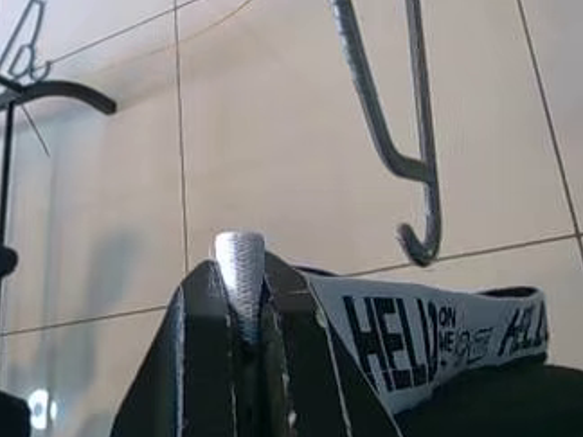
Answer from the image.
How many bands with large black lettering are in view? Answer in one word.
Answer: One
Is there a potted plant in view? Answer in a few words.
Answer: No, there isn't
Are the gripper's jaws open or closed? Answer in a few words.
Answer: Closed, or nearly so
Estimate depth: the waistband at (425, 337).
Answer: ~17.4cm
